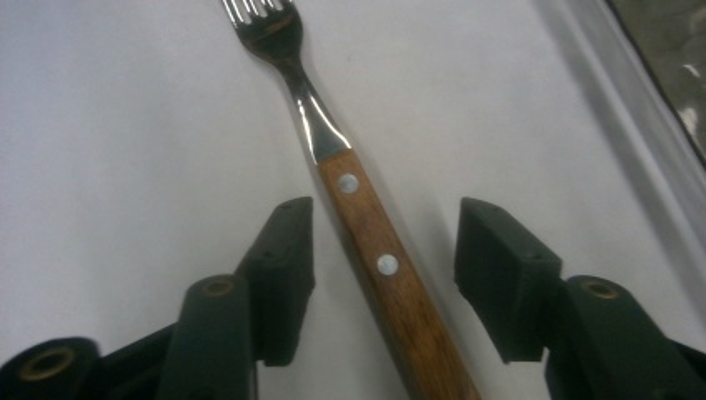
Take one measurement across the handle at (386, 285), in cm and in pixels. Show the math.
Real size ≈ 1.2 cm
Edge pixels: (371, 294), (416, 271)
Apparent size = √((416 − 371)² + (294 − 271)²) = 51 px
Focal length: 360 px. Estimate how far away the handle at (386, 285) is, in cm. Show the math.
Depth = focal length × real size ÷ apparent size = 360 × 1.2 ÷ 51 = 8.5 cm
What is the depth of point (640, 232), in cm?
11.7
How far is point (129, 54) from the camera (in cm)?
13.4
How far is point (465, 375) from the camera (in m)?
0.079
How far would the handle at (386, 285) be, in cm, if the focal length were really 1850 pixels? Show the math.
Depth = focal length × real size ÷ apparent size = 1850 × 1.2 ÷ 51 = 43.5 cm
